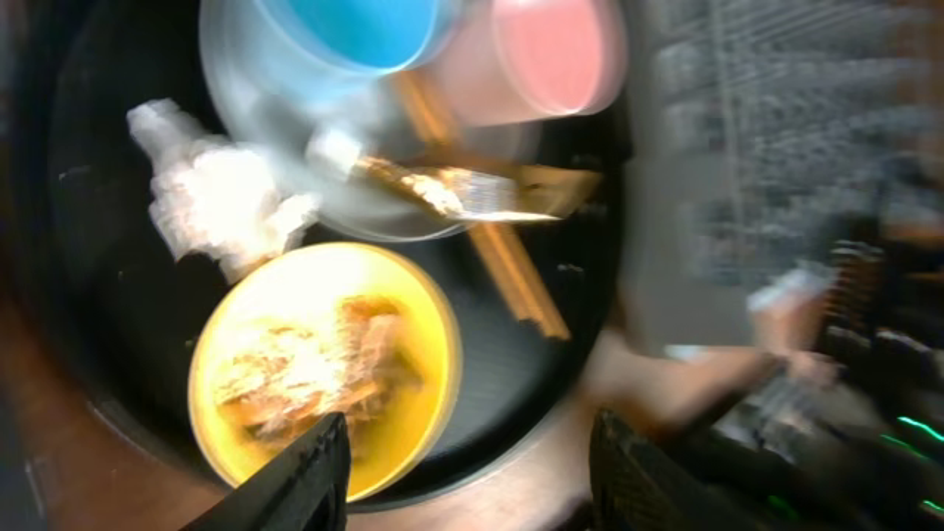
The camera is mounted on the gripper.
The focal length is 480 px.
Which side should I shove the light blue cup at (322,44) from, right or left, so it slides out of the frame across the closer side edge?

Right.

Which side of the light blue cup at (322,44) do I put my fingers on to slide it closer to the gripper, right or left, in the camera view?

Left.

